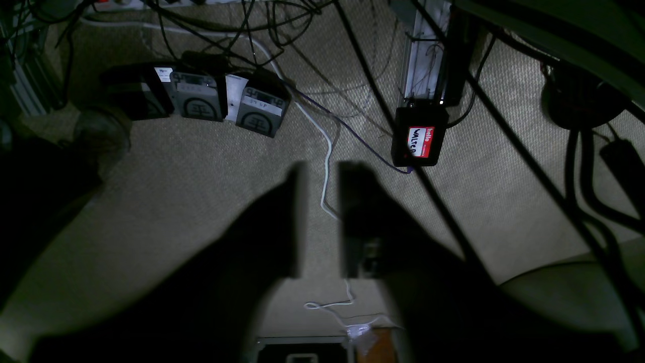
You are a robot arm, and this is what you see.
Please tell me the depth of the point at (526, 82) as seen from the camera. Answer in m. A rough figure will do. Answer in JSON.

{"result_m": 0.58}

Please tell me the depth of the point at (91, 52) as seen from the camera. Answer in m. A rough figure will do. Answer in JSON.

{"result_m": 0.55}

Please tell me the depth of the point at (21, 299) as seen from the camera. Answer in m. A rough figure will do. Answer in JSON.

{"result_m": 1.23}

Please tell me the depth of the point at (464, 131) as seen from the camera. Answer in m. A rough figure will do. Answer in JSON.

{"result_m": 0.66}

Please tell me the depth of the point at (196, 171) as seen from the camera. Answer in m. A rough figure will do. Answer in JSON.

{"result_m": 0.74}

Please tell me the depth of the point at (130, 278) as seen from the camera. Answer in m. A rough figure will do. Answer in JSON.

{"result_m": 1.09}

